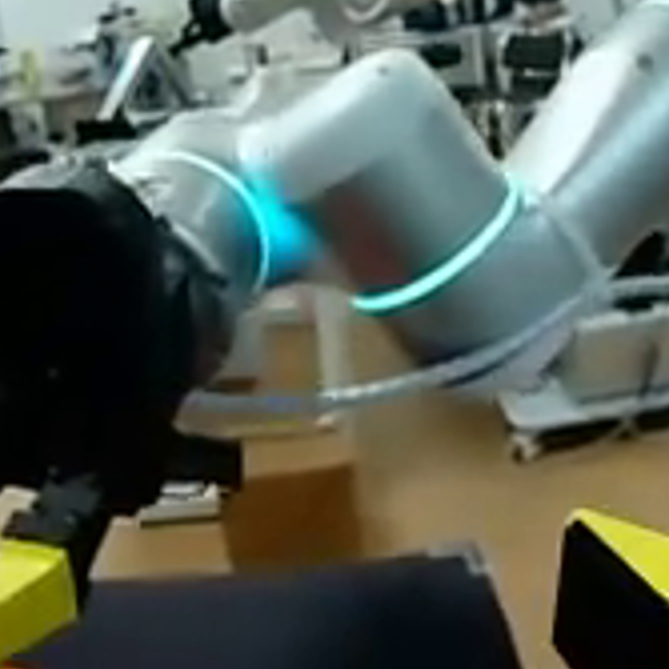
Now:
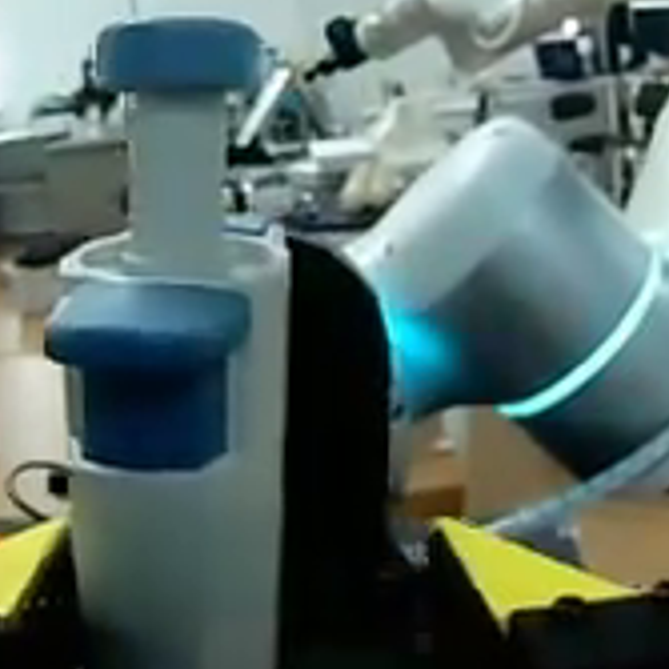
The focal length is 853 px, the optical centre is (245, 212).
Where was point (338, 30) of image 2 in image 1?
[202, 1]
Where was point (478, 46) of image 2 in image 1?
[348, 18]
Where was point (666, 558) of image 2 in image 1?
[560, 523]
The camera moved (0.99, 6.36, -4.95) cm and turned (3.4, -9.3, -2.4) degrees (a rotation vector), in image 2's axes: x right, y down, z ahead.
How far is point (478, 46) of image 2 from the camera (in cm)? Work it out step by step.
Same point in image 1: (348, 18)
Lens distortion: too large to triangulate
Depth ≈ 155.9 cm
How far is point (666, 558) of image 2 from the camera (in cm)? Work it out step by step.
Same point in image 1: (560, 523)
Lens distortion: too large to triangulate
Depth ≈ 152.7 cm
